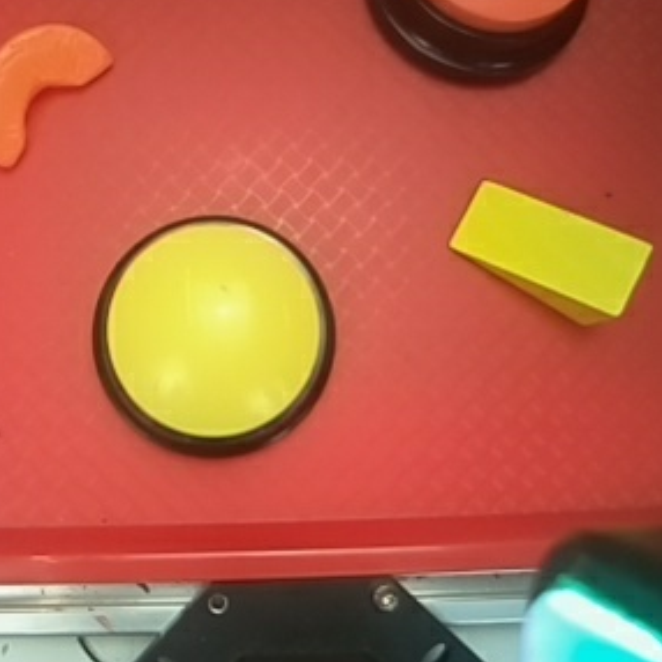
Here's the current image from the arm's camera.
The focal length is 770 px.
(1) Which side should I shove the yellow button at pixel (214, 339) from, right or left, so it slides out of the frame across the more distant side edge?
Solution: left
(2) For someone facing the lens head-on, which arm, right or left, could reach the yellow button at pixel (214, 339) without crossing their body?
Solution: right
